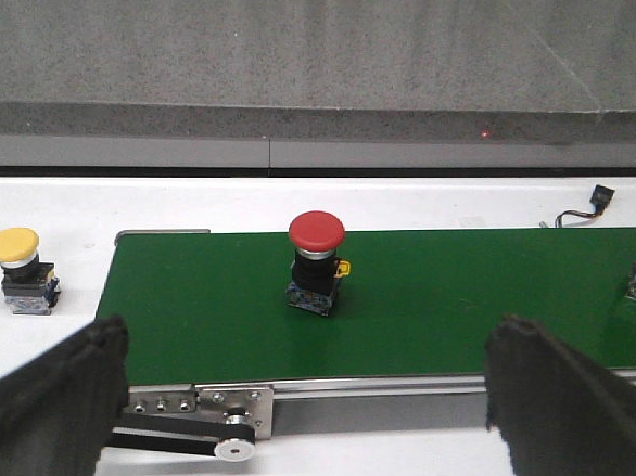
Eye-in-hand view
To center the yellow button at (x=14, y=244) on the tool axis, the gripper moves 23.4 centimetres to the left and 8.8 centimetres down.
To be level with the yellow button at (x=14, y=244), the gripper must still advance 30.9 centimetres.
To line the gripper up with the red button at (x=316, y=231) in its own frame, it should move 0.7 centimetres to the right and 5.5 centimetres down.
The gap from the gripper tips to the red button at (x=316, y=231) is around 25.1 centimetres.
